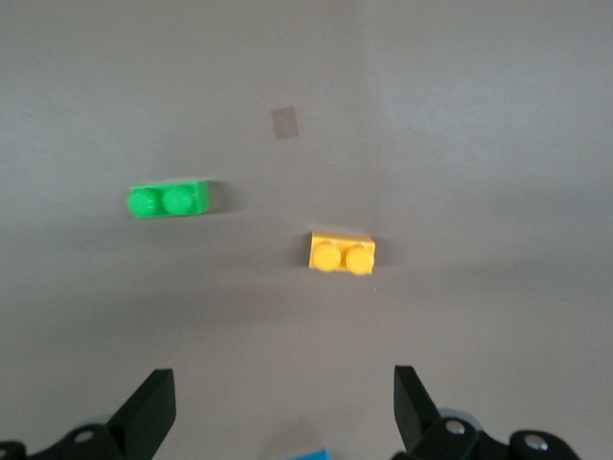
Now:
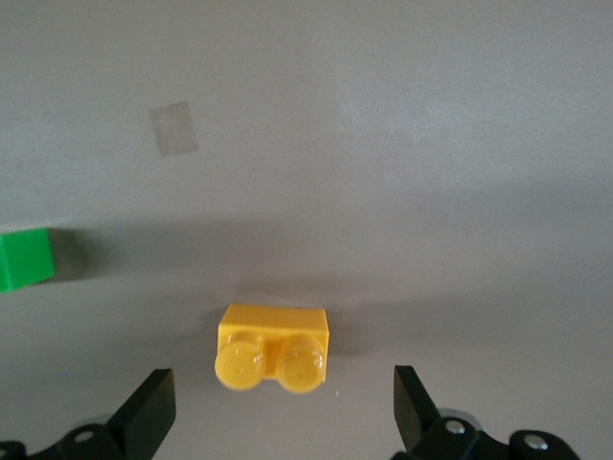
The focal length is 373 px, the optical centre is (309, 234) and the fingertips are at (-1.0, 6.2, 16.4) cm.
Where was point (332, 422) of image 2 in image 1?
[371, 307]
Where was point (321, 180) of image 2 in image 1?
[371, 156]
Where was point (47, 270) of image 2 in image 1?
[207, 206]
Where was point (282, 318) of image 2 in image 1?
[346, 238]
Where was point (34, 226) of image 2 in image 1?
[199, 179]
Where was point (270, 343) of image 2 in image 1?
[341, 248]
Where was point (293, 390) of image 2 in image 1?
[355, 272]
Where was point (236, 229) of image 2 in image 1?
[319, 185]
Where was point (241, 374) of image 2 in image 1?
[327, 261]
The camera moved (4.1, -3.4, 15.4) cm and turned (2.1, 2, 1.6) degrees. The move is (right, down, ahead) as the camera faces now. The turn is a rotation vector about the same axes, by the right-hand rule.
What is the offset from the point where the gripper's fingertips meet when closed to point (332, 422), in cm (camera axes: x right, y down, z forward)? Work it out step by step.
Same point in image 1: (371, 307)
Lens distortion: small
Without the rotation = (371, 307) rotated by (-2.1, -2, -1.6) degrees = (360, 319)
Shift in y = 319 - 422 = -103 px
Pixels from centre = 319 - 234 = 85 px
Depth = (focal length × move down - pixels from centre × move ahead) / shift = (373 × (-3.4) - 85 × 15.4) / (-103) = (-1268.2 - 1309) / (-103) = -2577.2 / (-103) = 25.0 cm
Right of the camera = (x - centre x) × depth / focal length = (332 - 309) × 25.0 / 373 = 1.5 cm
Down from the camera = (y - centre y) × depth / focal length = (422 - 234) × 25.0 / 373 = 12.6 cm
Offset = (right, down, depth) - fingertips = (1.5, 12.6, 25.0) - (-1.0, 6.2, 16.4) = (2.5, 6.4, 8.6) cm
Would the fingertips close on that exact spot? no
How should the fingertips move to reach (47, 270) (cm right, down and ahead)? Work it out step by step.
Same point in image 1: (207, 206)
Lens distortion: small
Without the rotation = (207, 206) rotated by (-2.1, -2, -1.6) degrees = (193, 223)
Shift in x = 193 - 47 = 146 px
Pixels from centre = 193 - 309 = -116 px
Depth = (focal length × move right - pixels from centre × move ahead) / shift = (373 × 4.1 - (-116) × 15.4) / 146 = (1529.3 - (-1786.4)) / 146 = 3315.7 / 146 = 22.7 cm
Right of the camera ≈ -16.2 cm
Down from the camera ≈ 2.3 cm
Offset = (right, down, depth) - fingertips = (-16.2, 2.3, 22.7) - (-1.0, 6.2, 16.4) = (-15.2, -3.9, 6.3) cm
Would the fingertips close on that exact spot? no
